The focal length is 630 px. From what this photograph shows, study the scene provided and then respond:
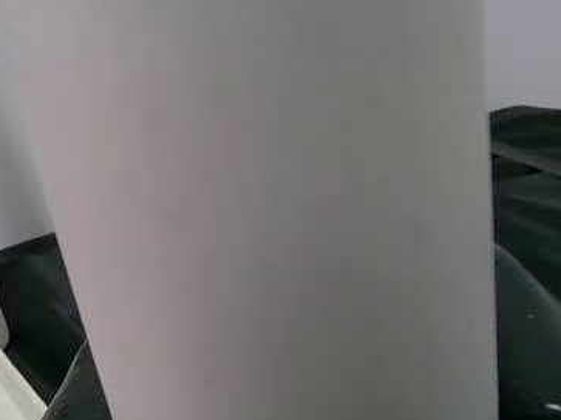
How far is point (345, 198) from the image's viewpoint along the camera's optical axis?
58 millimetres

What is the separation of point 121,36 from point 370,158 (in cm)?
2.4

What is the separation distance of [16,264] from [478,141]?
1.404ft

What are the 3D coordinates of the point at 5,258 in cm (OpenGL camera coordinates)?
(-20.3, -3.6, -44.8)

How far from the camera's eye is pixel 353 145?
0.057m

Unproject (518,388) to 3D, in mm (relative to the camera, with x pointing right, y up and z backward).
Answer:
(24, -18, -64)

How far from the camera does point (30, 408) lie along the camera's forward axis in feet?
0.846

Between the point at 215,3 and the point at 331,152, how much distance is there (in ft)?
0.053

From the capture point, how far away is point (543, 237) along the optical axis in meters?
0.445

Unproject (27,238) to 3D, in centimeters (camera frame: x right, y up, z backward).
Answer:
(-19.6, -2.2, -47.1)

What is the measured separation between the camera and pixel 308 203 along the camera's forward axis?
2.24 inches

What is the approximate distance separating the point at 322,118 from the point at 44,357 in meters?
0.302

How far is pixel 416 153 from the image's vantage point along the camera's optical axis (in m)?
0.059

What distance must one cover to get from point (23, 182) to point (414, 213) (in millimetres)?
452

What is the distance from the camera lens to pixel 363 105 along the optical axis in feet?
0.186

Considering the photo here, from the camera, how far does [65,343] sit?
0.331m

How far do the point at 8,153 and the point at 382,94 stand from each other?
45.0cm

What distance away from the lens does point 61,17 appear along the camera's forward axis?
2.11 inches
